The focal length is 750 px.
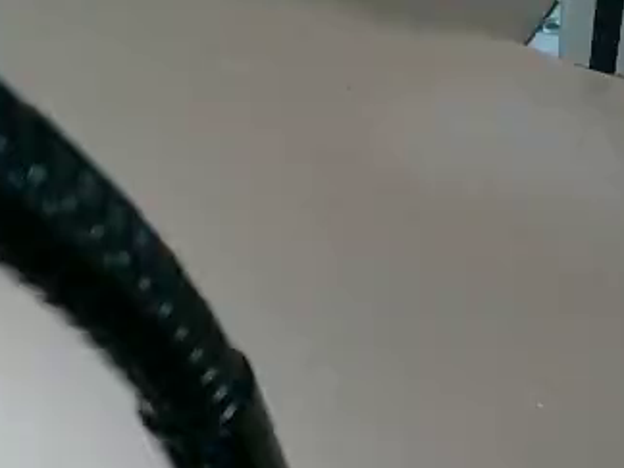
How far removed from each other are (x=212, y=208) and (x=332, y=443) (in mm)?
113

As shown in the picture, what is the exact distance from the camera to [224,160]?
1.019ft

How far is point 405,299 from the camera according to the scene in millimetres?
245

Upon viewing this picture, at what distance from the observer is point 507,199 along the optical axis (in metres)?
0.265

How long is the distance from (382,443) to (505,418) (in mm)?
37

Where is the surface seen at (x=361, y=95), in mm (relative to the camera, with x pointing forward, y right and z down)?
(319, 21, -57)

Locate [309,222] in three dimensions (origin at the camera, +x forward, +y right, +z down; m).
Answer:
(0.278, -0.001, -0.004)

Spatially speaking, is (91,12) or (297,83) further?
(91,12)

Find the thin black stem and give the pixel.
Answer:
(210, 405)

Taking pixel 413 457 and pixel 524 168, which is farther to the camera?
pixel 524 168

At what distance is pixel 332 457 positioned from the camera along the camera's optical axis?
8.40 inches

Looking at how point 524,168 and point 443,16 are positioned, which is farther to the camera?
point 443,16

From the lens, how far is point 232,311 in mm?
258

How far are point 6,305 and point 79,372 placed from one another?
4.8 centimetres

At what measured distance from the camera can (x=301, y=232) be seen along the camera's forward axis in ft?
0.902

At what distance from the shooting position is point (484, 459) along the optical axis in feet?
0.665

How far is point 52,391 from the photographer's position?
251 millimetres

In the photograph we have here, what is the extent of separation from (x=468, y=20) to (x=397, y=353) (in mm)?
173
